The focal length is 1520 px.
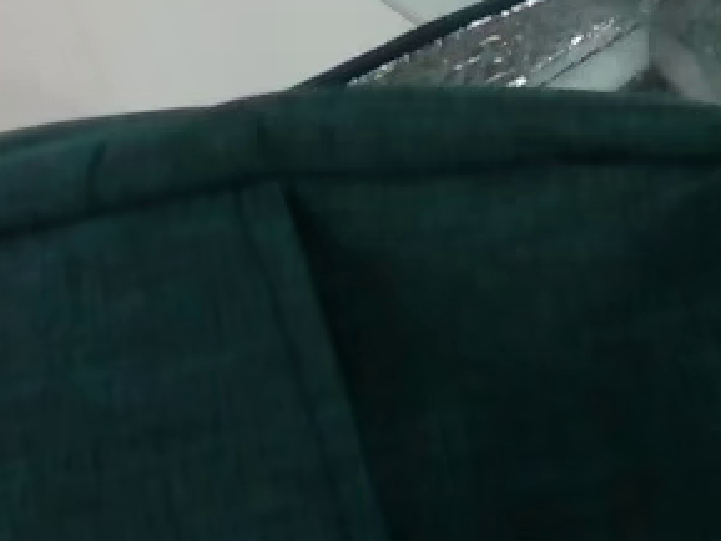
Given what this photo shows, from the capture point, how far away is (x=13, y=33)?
43.1cm

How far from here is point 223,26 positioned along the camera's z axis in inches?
22.79

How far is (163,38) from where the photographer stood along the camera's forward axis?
52.4 centimetres

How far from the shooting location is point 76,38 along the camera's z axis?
0.464 m

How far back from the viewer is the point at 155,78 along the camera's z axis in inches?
20.01

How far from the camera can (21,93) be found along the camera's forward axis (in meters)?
0.423

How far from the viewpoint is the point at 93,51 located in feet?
1.548

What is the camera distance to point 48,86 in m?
0.439
